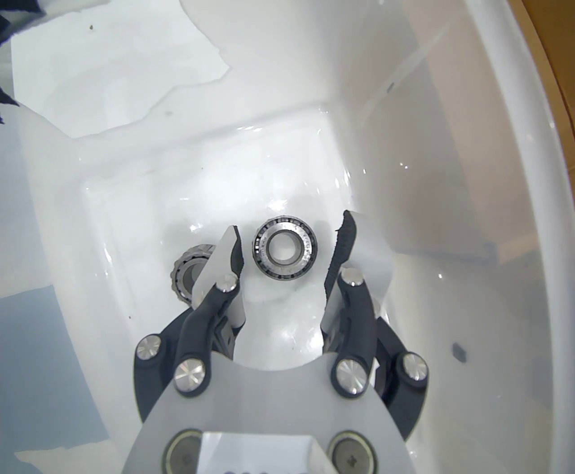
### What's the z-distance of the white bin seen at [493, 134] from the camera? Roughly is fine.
About 2 inches.

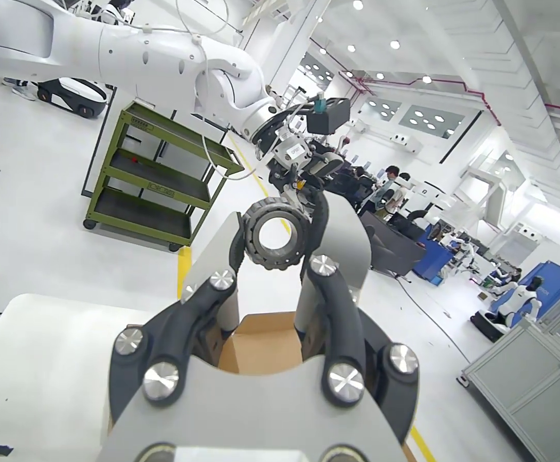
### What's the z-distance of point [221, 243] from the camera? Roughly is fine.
About 4 inches.

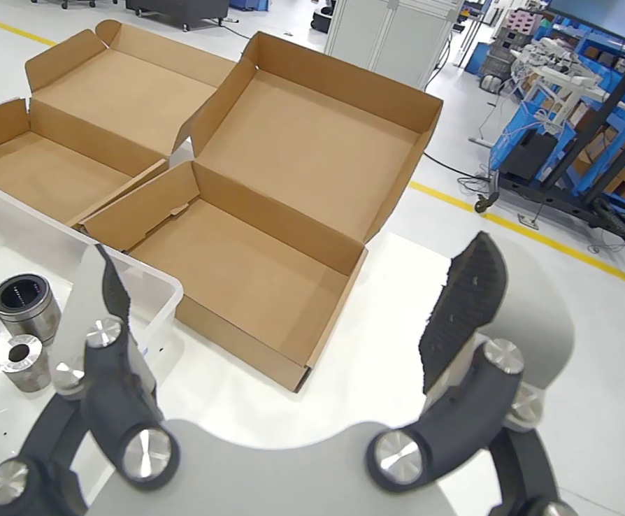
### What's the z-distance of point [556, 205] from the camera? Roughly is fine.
About 77 inches.

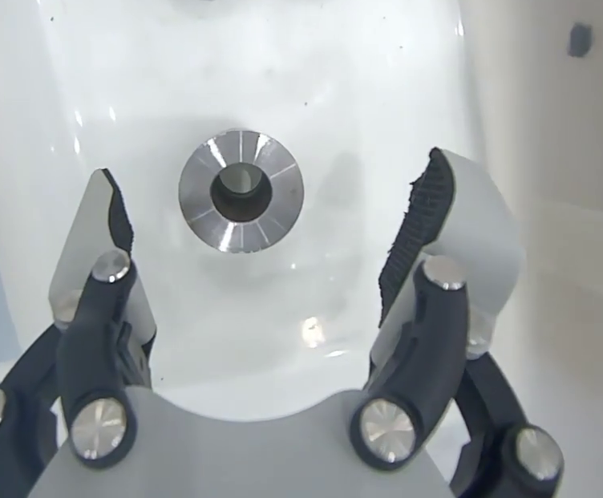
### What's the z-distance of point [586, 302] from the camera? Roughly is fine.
About 6 inches.

